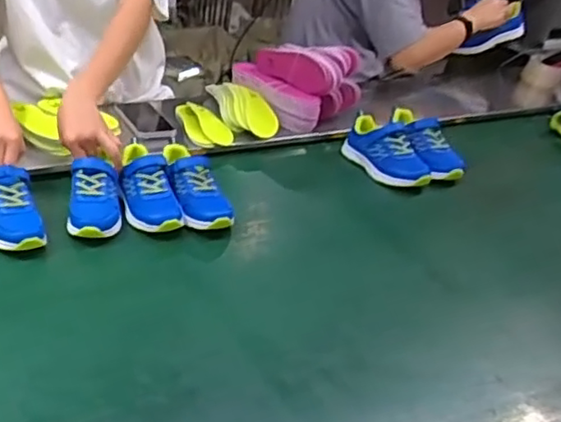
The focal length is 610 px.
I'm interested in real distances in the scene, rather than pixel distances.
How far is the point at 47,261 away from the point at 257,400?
1.185 feet

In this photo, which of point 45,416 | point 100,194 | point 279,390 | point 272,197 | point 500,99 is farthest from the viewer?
point 500,99

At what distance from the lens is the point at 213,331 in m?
0.76

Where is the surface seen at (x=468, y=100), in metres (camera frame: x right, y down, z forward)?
(0.456, -0.268, 1.794)

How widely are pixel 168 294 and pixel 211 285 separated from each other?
0.07m

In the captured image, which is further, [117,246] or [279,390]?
[117,246]

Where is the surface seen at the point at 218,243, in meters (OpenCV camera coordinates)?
(-0.099, 0.050, 0.935)

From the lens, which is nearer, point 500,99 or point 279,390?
point 279,390

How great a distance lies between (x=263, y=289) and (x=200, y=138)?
1.340ft

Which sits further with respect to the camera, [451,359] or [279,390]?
[451,359]

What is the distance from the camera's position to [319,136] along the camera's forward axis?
1238mm

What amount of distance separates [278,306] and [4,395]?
1.273 feet

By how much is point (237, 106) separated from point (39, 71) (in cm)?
38.7

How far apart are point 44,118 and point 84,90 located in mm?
156

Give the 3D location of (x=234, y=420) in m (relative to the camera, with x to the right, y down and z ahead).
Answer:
(-0.049, 0.226, 0.639)

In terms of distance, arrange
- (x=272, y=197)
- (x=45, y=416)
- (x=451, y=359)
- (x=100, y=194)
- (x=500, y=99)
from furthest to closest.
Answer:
(x=500, y=99), (x=272, y=197), (x=100, y=194), (x=451, y=359), (x=45, y=416)

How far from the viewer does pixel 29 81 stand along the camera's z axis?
3.719 ft

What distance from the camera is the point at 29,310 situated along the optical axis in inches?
27.68

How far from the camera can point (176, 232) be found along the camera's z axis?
94.2 cm

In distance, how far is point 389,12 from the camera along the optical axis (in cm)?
155.6

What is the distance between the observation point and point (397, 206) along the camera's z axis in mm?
1175

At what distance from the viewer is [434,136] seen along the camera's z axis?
126.8cm

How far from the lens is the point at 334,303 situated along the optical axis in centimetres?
87.2
